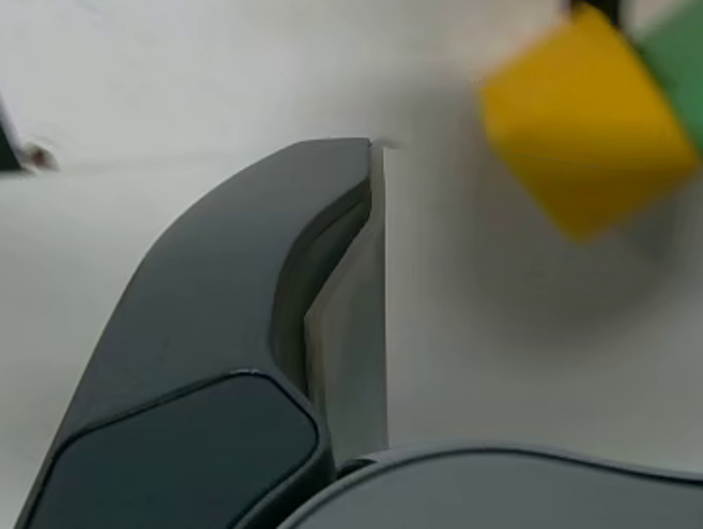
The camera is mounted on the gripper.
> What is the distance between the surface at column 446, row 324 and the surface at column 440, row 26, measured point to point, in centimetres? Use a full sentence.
The real-world distance between the surface at column 446, row 324 and the surface at column 440, row 26 is approximately 10.6 cm.
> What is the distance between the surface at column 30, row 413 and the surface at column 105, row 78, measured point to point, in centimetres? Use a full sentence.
The real-world distance between the surface at column 30, row 413 and the surface at column 105, row 78 is approximately 15.5 cm.
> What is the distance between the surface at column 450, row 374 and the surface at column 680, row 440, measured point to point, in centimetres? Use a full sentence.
The real-world distance between the surface at column 450, row 374 and the surface at column 680, row 440 is approximately 9.6 cm.
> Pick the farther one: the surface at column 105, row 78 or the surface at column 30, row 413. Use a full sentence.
Of the surface at column 105, row 78 and the surface at column 30, row 413, the one sitting further away is the surface at column 30, row 413.
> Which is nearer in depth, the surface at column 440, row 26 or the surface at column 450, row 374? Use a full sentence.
Of the surface at column 440, row 26 and the surface at column 450, row 374, the lower depth value goes to the surface at column 440, row 26.
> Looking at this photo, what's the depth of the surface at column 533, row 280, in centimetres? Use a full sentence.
Looking through the camera, the surface at column 533, row 280 is about 25.5 cm away.
